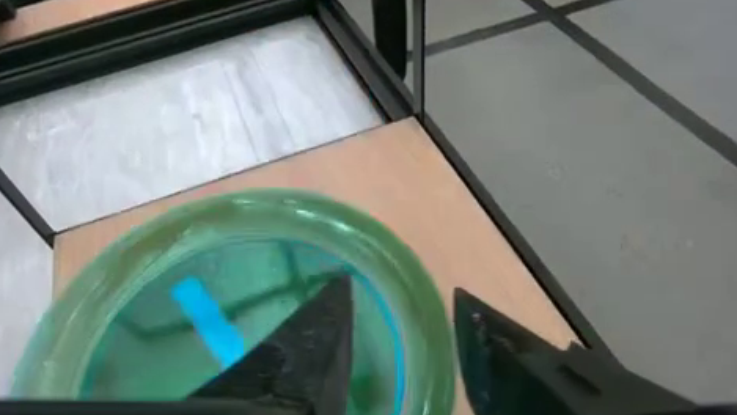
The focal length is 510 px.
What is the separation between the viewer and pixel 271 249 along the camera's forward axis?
0.203 m

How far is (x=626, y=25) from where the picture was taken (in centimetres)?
177.1

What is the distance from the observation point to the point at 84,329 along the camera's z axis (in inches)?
7.27

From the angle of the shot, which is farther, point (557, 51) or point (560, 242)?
point (557, 51)

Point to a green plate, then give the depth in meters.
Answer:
(124,301), 0.192 meters

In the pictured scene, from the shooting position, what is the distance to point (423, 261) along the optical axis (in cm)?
20.9

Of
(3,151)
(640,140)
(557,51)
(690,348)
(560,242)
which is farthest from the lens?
(557,51)

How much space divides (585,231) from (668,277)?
0.662 feet

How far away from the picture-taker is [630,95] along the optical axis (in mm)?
1570

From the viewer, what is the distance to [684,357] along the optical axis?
105.3 centimetres

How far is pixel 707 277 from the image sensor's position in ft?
3.803

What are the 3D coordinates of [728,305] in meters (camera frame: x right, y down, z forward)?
(0.769, 0.210, 1.112)

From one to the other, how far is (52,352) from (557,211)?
1.289 meters

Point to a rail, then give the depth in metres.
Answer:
[348, 41], 0.384 metres

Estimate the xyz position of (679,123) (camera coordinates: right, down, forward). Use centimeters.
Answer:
(88.5, -23.9, 147.7)

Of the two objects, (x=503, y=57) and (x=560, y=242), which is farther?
(x=503, y=57)

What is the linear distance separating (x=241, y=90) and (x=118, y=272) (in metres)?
0.209

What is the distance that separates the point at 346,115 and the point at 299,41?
0.103 metres

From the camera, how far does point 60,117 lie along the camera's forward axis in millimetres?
369
